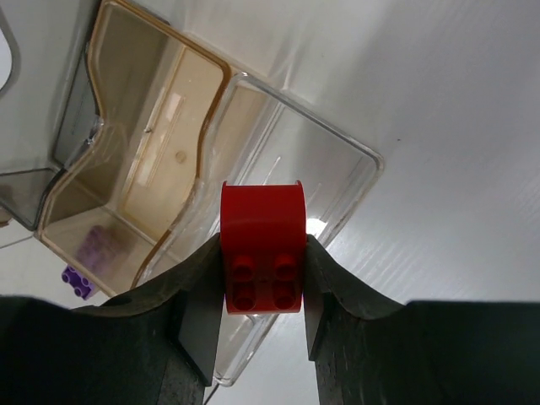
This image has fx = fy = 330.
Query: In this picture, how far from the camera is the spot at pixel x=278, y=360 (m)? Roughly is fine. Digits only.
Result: 0.25
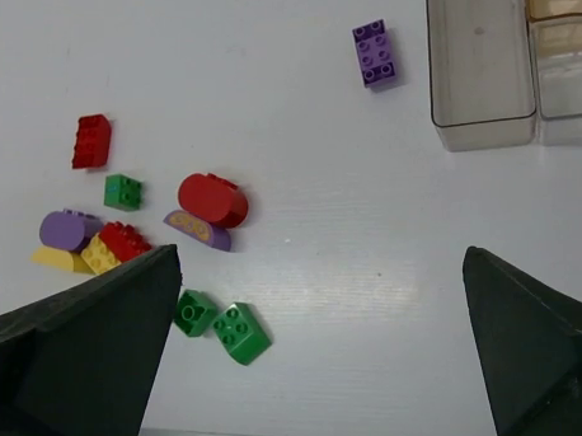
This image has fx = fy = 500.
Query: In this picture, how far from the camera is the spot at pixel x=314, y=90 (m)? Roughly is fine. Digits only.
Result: 0.49
